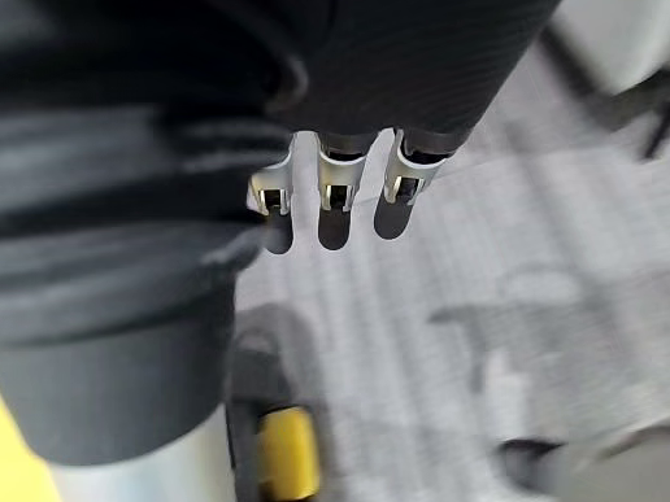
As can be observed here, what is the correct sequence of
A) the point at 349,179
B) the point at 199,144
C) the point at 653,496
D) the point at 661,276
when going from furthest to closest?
1. the point at 661,276
2. the point at 653,496
3. the point at 349,179
4. the point at 199,144

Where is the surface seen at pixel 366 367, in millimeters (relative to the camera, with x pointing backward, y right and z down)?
(-585, 46, 176)

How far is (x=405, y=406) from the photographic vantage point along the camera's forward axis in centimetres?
55.3

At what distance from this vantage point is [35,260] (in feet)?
0.15

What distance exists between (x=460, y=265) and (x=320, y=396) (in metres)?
0.29

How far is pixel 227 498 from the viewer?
0.08 metres

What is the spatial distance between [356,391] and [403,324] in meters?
0.12

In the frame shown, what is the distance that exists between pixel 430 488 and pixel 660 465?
34.9 cm

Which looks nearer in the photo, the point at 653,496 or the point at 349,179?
the point at 349,179

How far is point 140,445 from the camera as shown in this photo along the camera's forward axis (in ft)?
0.19

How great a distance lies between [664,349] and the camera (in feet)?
1.65

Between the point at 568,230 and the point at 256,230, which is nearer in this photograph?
the point at 256,230

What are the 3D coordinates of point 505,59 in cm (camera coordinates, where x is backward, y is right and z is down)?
(-7.1, 2.9, -3.3)

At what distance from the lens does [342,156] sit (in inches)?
5.20

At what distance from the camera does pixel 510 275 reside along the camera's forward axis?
0.58 metres

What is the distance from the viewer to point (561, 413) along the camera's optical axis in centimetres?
50.7

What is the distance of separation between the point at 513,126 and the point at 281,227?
62.5 cm
